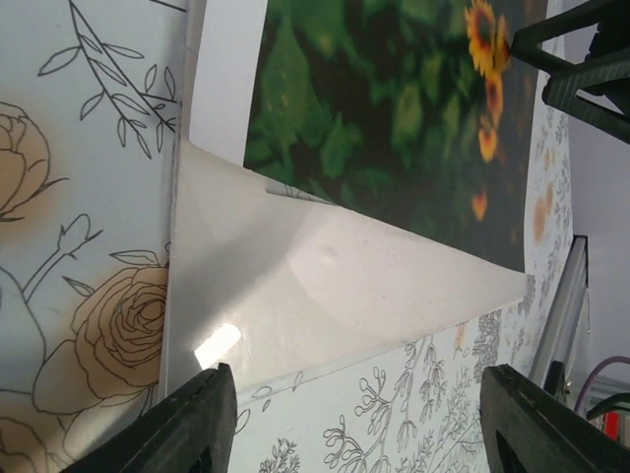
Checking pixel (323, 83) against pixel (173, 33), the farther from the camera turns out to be pixel (323, 83).
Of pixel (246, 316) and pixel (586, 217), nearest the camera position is pixel (246, 316).
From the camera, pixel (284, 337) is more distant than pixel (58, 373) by 4 centimetres.
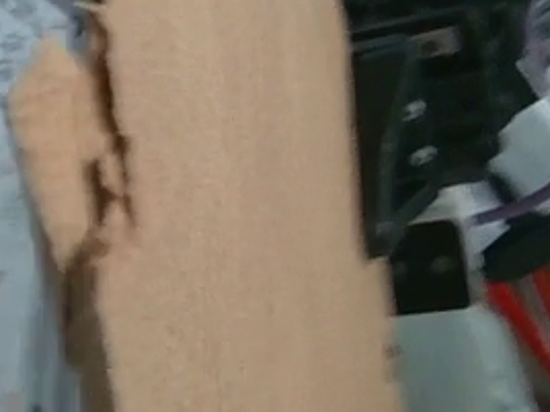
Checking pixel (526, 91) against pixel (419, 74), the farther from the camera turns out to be pixel (526, 91).
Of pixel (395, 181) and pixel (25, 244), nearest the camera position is pixel (395, 181).
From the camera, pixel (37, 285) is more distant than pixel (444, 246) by 15 centimetres.
